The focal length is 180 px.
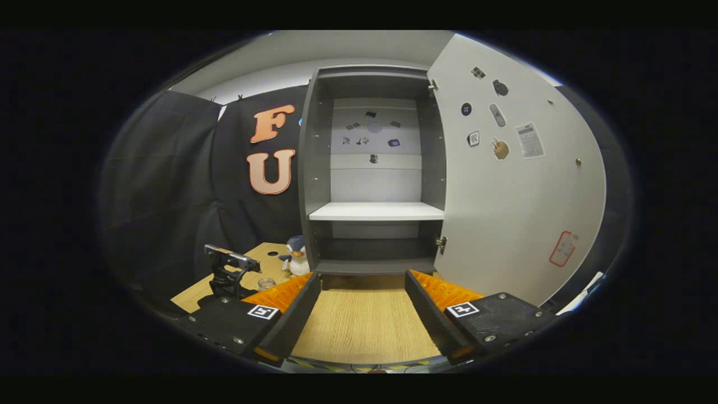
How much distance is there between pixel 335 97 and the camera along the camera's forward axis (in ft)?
2.45

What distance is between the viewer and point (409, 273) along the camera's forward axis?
0.454 ft

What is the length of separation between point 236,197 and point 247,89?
1047mm

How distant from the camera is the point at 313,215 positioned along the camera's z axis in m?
0.52

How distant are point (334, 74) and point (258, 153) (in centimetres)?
78.6

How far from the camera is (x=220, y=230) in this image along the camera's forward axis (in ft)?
3.46

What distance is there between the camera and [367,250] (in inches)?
29.15

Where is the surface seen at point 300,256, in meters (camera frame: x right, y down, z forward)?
(-0.226, 0.215, 0.635)

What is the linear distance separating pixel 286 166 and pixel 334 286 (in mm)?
823

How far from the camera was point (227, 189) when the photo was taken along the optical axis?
1.05 metres

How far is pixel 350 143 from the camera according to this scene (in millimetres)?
810

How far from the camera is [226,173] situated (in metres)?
1.03

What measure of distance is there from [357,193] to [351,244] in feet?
0.90

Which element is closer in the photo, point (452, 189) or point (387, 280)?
point (452, 189)

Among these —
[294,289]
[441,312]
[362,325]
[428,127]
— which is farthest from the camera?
[428,127]

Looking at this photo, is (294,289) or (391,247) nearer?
(294,289)

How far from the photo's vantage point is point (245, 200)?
3.527 ft

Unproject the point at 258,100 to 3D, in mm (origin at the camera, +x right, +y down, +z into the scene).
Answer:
(-764, -905, 953)

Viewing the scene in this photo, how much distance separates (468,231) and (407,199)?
0.47 m

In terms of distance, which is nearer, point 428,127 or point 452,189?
point 452,189

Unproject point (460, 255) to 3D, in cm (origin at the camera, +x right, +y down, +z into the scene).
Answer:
(25.9, 14.2, 39.5)

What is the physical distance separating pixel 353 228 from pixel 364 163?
1.202 feet

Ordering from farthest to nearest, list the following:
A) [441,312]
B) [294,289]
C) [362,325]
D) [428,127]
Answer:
[428,127], [362,325], [294,289], [441,312]
